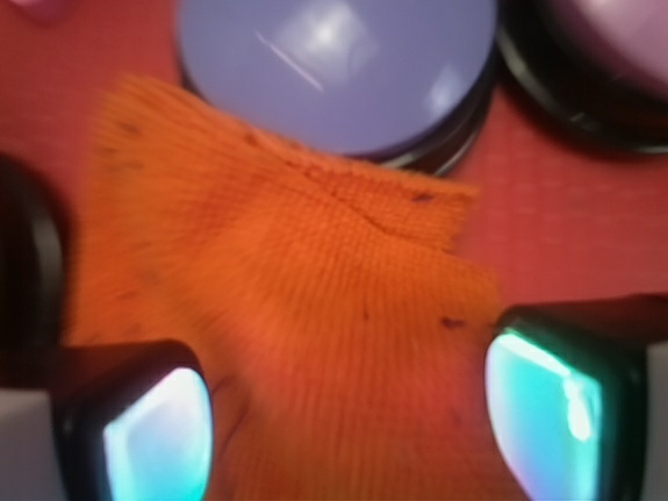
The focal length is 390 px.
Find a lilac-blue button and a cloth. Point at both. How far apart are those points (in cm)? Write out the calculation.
Lilac-blue button: pixel (338, 41), depth ≈ 8.2 cm
Cloth: pixel (315, 328), depth ≈ 7.2 cm
Offset across the image ≈ 5.9 cm
Depth offset = 8.2 - 7.2 = 1.0 cm
Straight-line distance = √(offset across the image² + depth offset²) = √(5.9² + 1.0²) = 6.0 cm
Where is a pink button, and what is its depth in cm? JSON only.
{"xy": [645, 13], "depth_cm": 8.2}
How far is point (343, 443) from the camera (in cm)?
7.0
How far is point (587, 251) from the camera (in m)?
0.11
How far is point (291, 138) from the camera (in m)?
0.08
